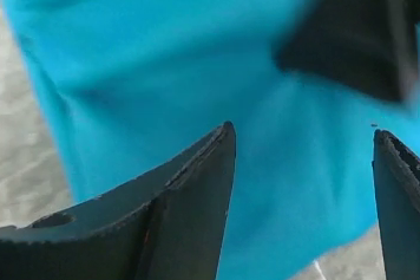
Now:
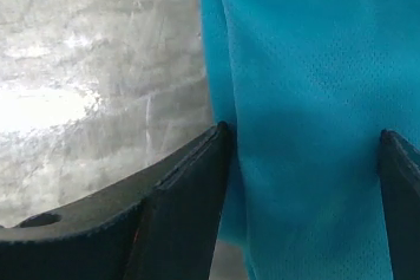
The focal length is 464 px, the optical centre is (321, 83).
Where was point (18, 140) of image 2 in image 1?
out of view
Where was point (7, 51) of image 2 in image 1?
out of view
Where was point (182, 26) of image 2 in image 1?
[18, 129]
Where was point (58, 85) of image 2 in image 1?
out of view
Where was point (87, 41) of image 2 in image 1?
out of view
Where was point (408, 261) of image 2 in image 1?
on the gripper
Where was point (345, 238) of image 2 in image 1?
hidden
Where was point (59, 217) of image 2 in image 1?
on the gripper
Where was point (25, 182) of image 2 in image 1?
out of view
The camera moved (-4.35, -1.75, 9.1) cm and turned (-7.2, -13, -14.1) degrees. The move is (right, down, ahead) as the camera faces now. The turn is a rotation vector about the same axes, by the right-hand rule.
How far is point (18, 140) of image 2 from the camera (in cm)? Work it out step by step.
Same point in image 1: out of view, so can't triangulate
Depth by eye ≈ 14.2 cm
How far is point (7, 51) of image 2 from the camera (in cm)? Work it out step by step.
Same point in image 1: out of view, so can't triangulate
Depth by eye ≈ 13.6 cm
